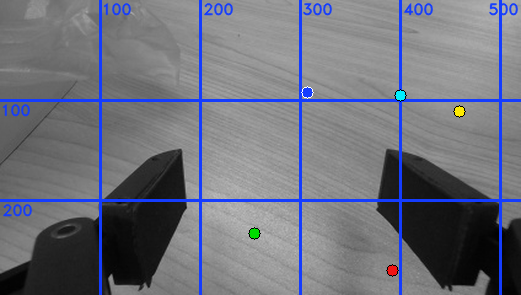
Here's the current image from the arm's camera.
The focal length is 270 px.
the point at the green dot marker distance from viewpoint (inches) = 4.9
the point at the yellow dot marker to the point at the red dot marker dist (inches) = 3.9
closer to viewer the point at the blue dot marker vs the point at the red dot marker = point at the red dot marker
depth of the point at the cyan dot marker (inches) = 6.2
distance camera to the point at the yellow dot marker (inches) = 5.9
